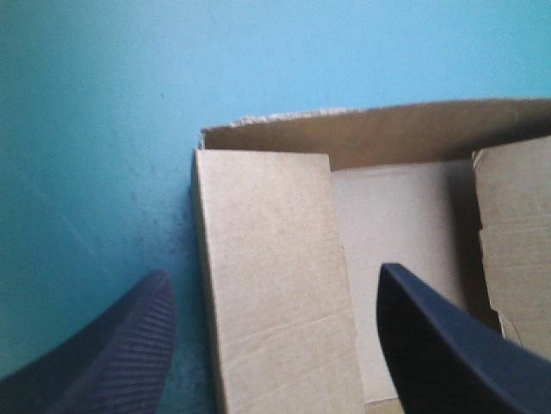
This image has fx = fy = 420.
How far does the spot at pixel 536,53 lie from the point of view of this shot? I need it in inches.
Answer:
16.0 inches.
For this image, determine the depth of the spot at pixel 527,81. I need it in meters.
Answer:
0.400 meters.
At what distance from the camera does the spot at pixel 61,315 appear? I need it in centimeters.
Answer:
28.5 centimeters.
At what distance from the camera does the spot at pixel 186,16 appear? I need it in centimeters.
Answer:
33.2 centimeters.
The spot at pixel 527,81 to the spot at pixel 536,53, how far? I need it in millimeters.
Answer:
32 millimeters.
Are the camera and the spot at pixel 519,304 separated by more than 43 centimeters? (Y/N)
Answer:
N.
